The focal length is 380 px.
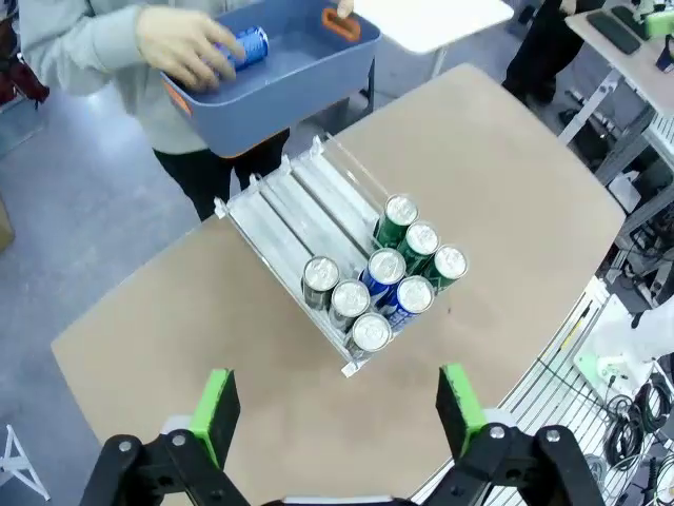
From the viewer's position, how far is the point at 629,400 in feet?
2.328

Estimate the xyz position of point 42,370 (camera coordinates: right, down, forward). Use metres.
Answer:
(-1.343, 0.520, 1.284)

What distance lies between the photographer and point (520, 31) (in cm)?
249.7

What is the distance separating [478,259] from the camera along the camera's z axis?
2.267 feet

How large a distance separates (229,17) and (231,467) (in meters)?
0.698

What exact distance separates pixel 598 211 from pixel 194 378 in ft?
3.104

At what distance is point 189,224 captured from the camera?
162.8 centimetres

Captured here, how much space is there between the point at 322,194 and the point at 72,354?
56.3cm

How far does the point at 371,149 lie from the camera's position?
758 millimetres

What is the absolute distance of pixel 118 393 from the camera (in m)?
0.543

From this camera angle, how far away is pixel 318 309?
0.599 metres

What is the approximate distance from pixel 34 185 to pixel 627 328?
2622mm

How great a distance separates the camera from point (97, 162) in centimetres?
170.0

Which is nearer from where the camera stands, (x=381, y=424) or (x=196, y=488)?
(x=196, y=488)

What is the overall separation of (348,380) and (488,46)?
2.679 m

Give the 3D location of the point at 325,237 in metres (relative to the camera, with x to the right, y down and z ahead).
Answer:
(-0.024, -0.032, 0.672)

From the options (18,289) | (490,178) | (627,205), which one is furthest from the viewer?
(627,205)

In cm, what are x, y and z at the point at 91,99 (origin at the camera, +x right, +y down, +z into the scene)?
(-154.3, -96.9, 186.1)

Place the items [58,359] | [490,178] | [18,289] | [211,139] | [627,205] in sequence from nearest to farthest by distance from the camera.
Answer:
[211,139]
[58,359]
[490,178]
[18,289]
[627,205]

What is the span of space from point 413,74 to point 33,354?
2.588 metres

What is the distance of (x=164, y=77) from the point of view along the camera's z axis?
407mm

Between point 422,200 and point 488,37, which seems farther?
point 488,37

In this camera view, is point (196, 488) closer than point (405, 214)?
Yes
